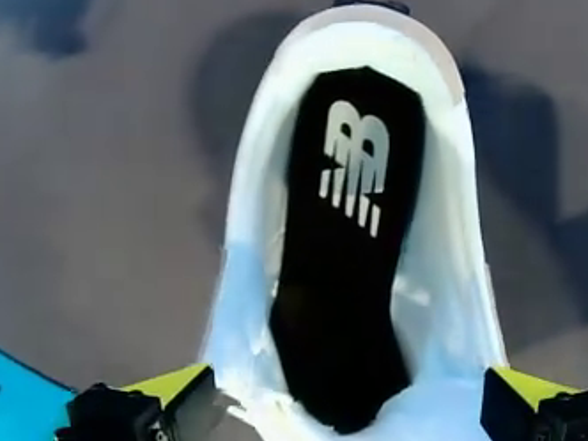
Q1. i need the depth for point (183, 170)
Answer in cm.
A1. Looks like 22 cm.

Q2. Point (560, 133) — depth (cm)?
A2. Estimated at 18 cm.

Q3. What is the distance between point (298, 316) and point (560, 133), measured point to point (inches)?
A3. roughly 7 in

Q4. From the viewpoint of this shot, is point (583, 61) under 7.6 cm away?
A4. No

